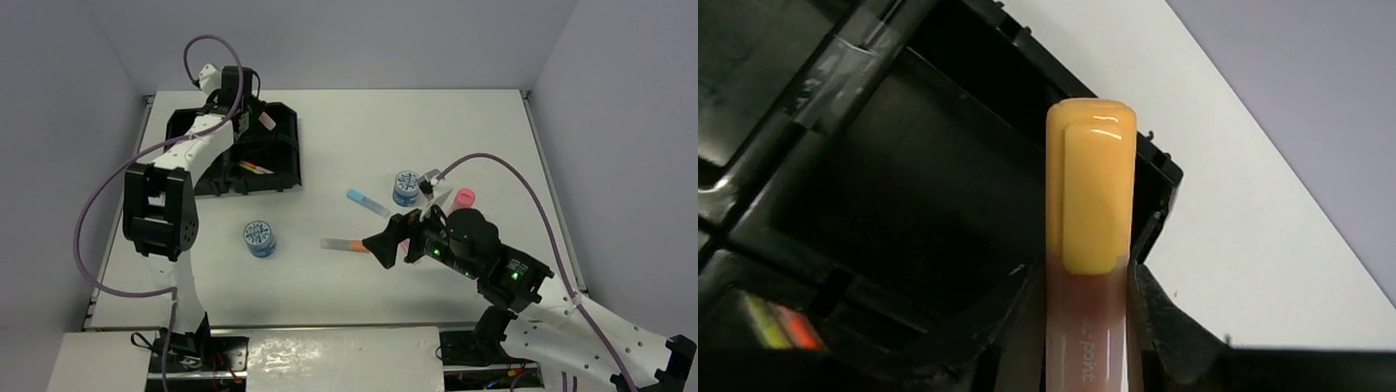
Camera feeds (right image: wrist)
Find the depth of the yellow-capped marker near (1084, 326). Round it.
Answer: 14 cm
